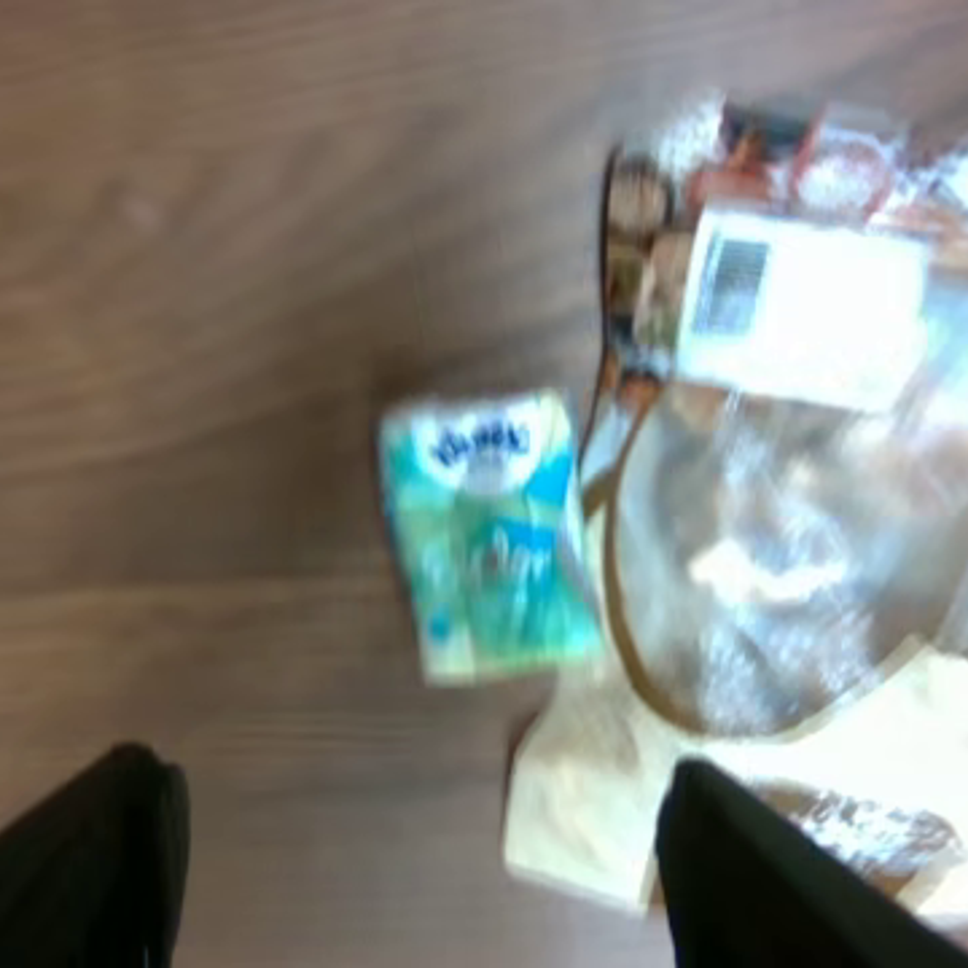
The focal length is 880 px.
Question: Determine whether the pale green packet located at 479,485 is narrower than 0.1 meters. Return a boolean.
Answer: True

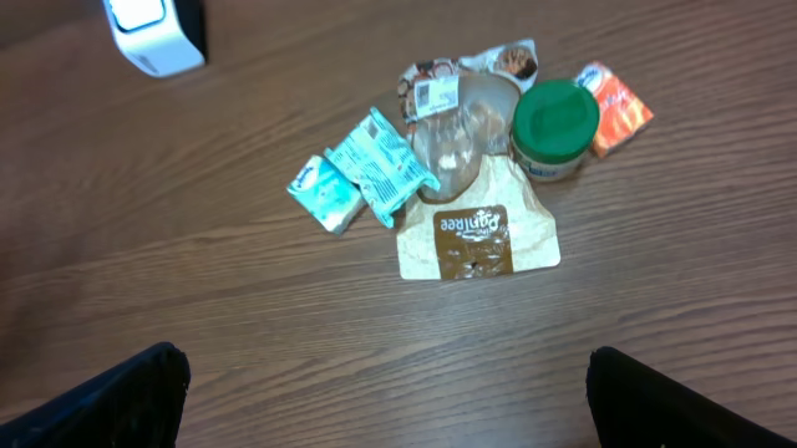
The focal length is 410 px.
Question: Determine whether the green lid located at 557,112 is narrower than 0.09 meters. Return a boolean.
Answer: True

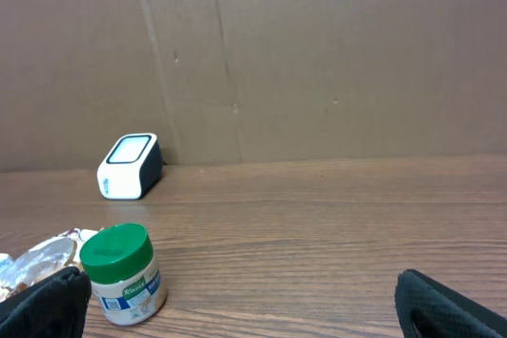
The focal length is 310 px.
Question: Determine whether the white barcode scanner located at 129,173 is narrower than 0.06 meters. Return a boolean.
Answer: False

